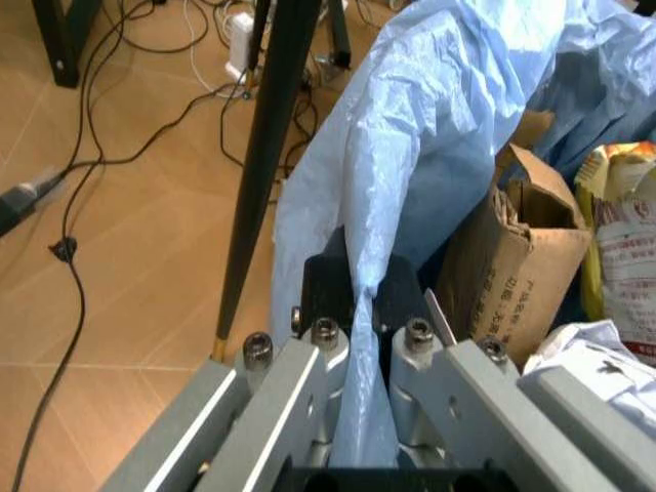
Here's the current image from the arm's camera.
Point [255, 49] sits 107.0cm from the camera.
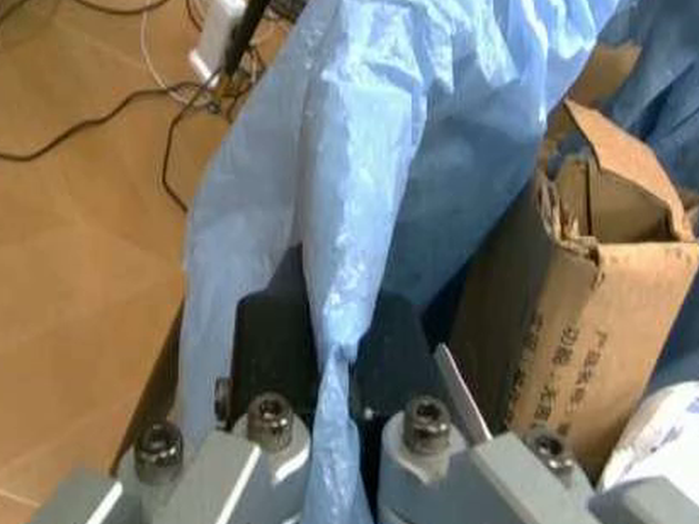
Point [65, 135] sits 99.5cm from the camera.
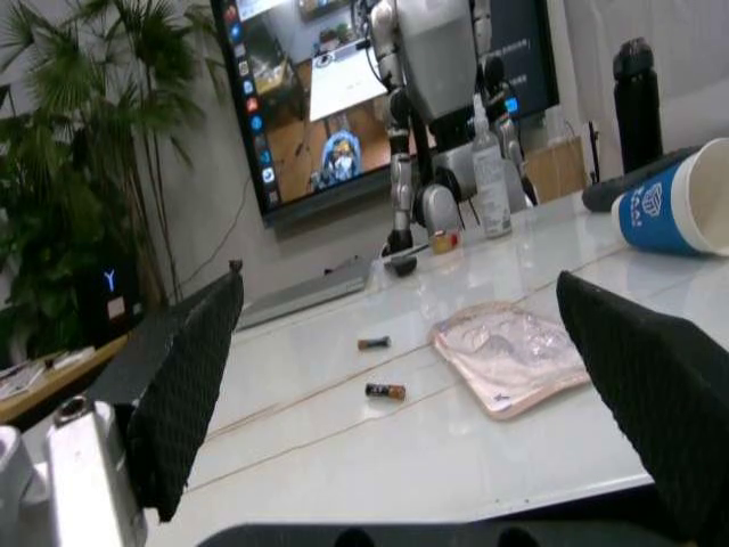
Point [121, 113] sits 221.4cm from the camera.
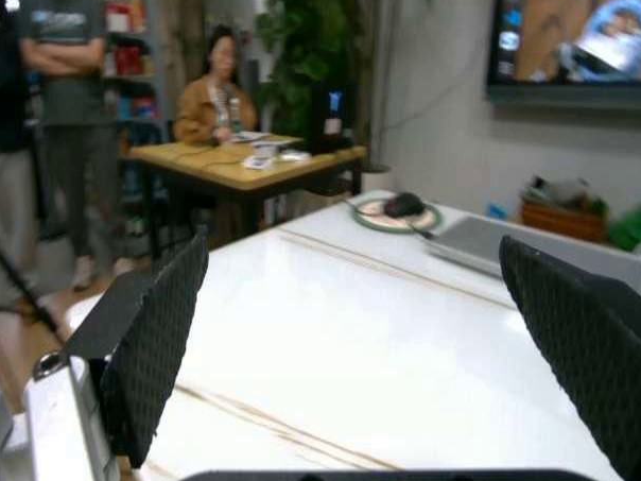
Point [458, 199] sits 237.9cm from the camera.
